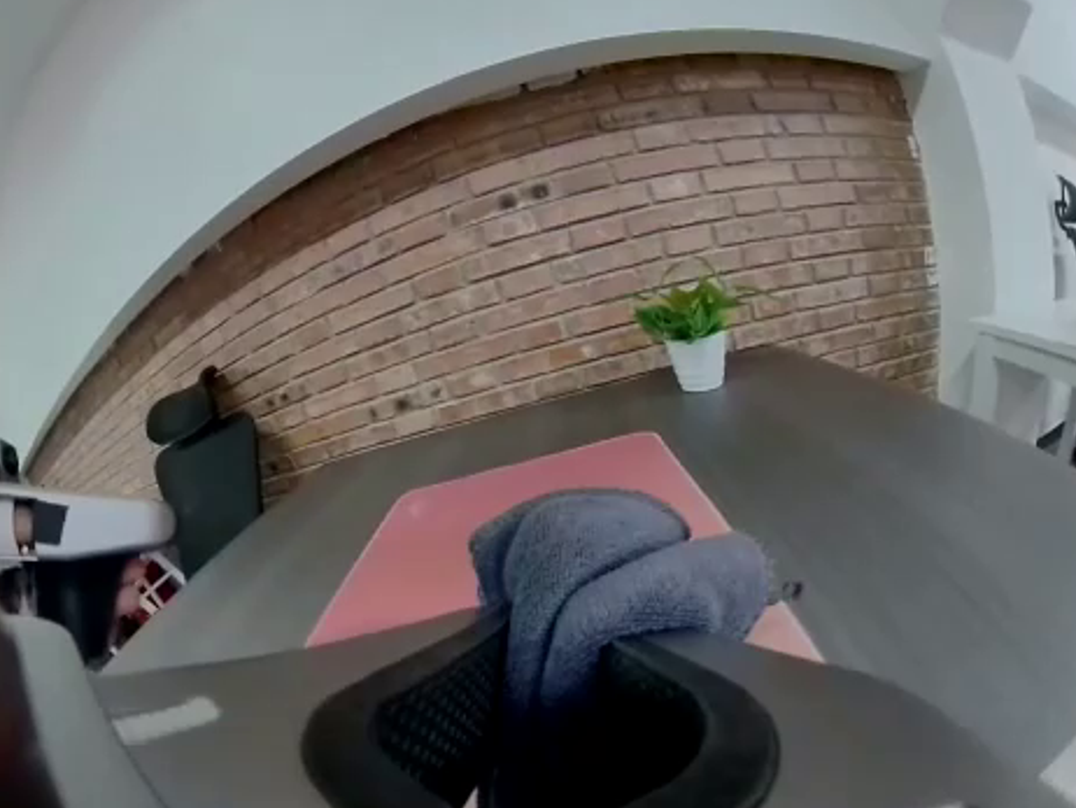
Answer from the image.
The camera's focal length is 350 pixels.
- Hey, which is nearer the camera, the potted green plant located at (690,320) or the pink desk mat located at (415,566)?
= pink desk mat
